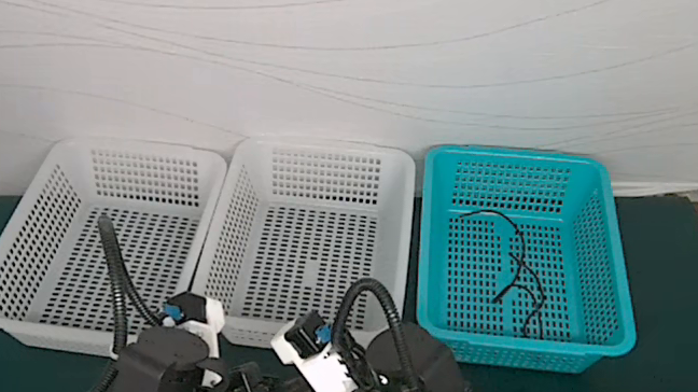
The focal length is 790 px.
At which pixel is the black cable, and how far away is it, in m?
(524, 265), 1.159 m
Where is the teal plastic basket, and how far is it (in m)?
(525, 255), 1.166 m
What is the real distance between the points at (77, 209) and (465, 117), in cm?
60.6
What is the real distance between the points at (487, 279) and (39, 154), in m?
0.682
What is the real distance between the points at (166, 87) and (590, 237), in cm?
63.7
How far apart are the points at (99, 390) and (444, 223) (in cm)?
72.2
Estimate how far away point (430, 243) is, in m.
1.053
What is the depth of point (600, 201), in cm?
112.0
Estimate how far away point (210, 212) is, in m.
1.083
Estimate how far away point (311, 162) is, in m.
1.189
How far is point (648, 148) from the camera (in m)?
1.199
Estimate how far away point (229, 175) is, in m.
1.140
